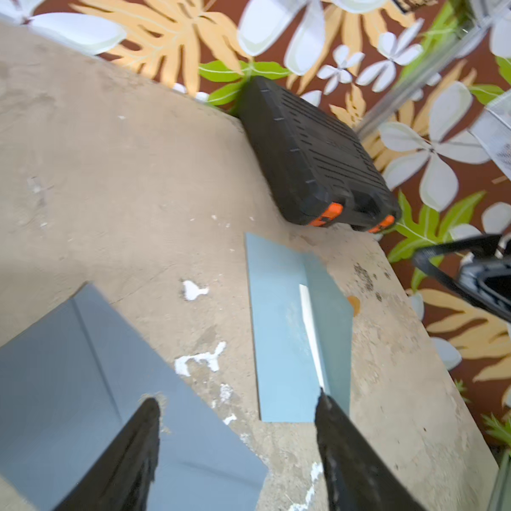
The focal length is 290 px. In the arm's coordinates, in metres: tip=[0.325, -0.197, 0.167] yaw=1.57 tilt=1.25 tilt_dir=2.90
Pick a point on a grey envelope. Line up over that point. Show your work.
Grey envelope: at (41, 405)
Where the gripper would land: (105, 460)
Gap right in the picture: about -0.048 m
Gap up in the picture: about 0.025 m
Picture right, in the arm's axes = (cos(yaw), sin(yaw)) = (cos(1.57), sin(1.57)) = (0.001, 1.000)
Picture up, in the arm's axes = (-sin(yaw), cos(yaw)) = (-1.000, 0.001)
Move = gap right * picture right + gap up * picture up = -0.048 * (0.001, 1.000) + 0.025 * (-1.000, 0.001) = (-0.025, -0.048) m
Goal = tip + move = (0.325, -0.197) + (-0.025, -0.048) = (0.300, -0.245) m
Length of the move = sqrt((-0.025)^2 + (-0.048)^2) = 0.054 m
Already lined up (within 0.02 m)? 0.054 >= 0.02, so no
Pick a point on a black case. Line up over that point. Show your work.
Black case: at (317, 165)
Where the gripper would land: (105, 460)
Gap right in the picture: about 0.203 m
Gap up in the picture: about 0.382 m
Picture right, in the arm's axes = (cos(yaw), sin(yaw)) = (cos(1.57), sin(1.57)) = (0.001, 1.000)
Picture up, in the arm's axes = (-sin(yaw), cos(yaw)) = (-1.000, 0.001)
Move = gap right * picture right + gap up * picture up = 0.203 * (0.001, 1.000) + 0.382 * (-1.000, 0.001) = (-0.382, 0.203) m
Goal = tip + move = (0.325, -0.197) + (-0.382, 0.203) = (-0.057, 0.006) m
Length of the move = sqrt((-0.382)^2 + 0.203^2) = 0.433 m
Already lined up (within 0.02 m)? 0.433 >= 0.02, so no
